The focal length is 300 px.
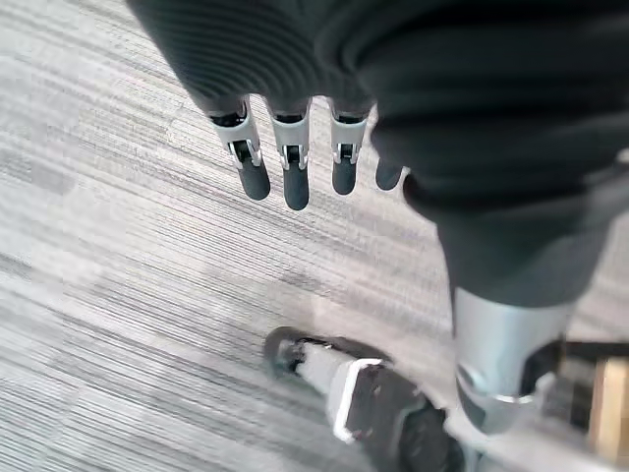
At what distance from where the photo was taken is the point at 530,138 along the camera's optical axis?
4.2 cm

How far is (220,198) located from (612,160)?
1.465ft

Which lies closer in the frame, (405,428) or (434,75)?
(434,75)

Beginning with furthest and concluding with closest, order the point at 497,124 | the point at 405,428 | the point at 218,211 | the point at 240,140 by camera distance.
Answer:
the point at 218,211 > the point at 405,428 > the point at 240,140 > the point at 497,124

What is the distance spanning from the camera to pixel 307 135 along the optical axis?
13.9 cm

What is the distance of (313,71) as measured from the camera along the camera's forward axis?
0.221 ft

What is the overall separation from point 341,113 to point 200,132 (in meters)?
0.395

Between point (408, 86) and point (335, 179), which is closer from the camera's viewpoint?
point (408, 86)

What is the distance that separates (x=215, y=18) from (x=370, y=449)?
8.44 inches

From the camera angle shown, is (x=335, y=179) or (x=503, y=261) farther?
(x=335, y=179)

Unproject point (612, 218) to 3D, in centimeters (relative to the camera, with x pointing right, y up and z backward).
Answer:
(4.6, 0.4, -4.6)

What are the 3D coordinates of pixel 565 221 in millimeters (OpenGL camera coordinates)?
(38, 4, -45)

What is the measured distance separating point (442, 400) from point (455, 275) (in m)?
0.161

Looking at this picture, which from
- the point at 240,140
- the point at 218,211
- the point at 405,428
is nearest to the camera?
the point at 240,140

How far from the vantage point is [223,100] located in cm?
8.6

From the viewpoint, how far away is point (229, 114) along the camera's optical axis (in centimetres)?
10.4

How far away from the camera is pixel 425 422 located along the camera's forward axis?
18.1 centimetres

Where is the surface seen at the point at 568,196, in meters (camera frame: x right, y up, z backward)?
(0.037, 0.007, -0.044)

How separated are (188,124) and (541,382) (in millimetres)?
510

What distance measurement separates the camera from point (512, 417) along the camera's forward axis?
71mm

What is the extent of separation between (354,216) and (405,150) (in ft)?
1.349

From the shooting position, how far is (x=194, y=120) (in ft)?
1.495

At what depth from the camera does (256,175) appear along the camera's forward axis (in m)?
0.155
